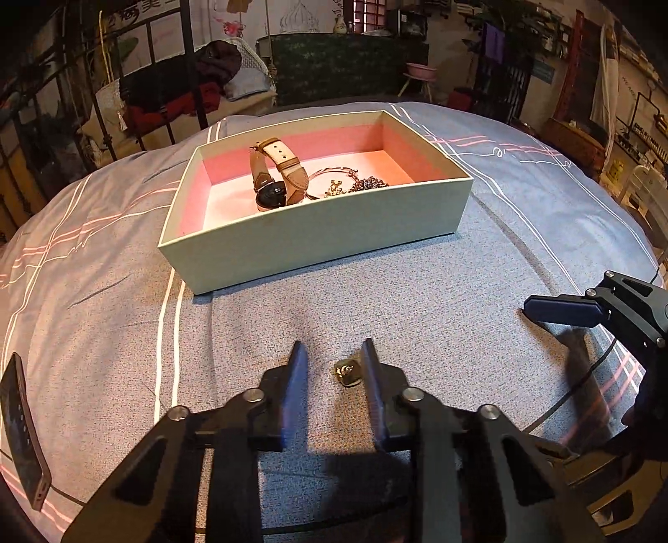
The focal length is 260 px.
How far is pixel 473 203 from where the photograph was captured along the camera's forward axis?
21.1 cm

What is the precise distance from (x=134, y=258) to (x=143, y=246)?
0.016 metres

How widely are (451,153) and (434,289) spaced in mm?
232

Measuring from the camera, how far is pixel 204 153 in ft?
0.705

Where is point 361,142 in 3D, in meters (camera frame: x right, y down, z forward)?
(0.030, -0.141, 0.254)

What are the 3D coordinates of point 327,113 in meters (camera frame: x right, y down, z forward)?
(-0.010, -0.265, 0.373)

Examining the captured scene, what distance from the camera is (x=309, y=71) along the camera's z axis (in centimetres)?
181.7

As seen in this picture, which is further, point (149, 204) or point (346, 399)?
point (149, 204)

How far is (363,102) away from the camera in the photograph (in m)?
0.413

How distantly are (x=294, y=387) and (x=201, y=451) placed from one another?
0.042 meters

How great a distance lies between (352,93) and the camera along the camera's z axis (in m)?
2.172

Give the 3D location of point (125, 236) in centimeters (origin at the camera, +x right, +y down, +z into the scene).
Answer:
(-21.6, -3.9, 20.1)

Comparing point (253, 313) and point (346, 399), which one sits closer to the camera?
point (346, 399)

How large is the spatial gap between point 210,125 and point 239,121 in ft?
3.193

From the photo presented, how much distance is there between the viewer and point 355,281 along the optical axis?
154 millimetres

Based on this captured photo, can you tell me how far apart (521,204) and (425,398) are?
25.2cm

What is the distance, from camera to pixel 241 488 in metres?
0.039

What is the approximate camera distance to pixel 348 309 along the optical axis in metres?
0.141

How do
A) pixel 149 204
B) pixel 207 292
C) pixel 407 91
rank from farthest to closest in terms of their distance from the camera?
1. pixel 407 91
2. pixel 149 204
3. pixel 207 292

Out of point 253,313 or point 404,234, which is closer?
point 253,313

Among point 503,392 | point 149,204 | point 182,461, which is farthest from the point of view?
point 149,204

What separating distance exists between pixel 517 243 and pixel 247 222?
0.205 m

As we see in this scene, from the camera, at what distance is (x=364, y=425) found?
0.100 metres
